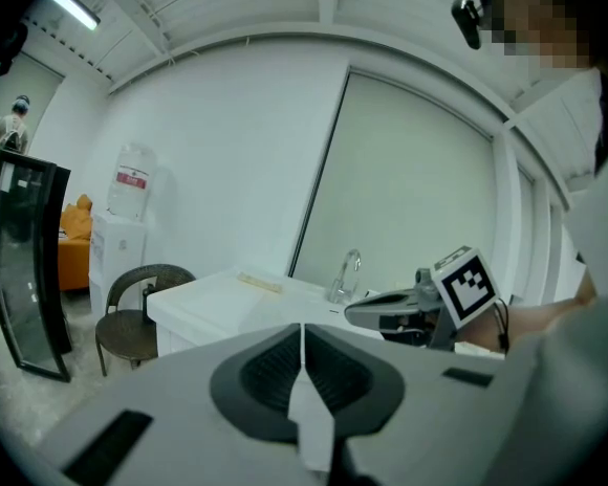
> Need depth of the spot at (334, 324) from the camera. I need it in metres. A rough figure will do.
Approx. 0.57 metres.
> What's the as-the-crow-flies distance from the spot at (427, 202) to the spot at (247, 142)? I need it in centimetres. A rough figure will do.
Approx. 116 centimetres.
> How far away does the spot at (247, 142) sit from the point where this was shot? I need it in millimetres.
Approx. 776 millimetres.
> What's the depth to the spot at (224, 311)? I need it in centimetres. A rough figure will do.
Approx. 36 centimetres.
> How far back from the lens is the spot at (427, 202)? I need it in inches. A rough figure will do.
Approx. 34 inches.
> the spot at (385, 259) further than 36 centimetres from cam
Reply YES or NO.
YES.
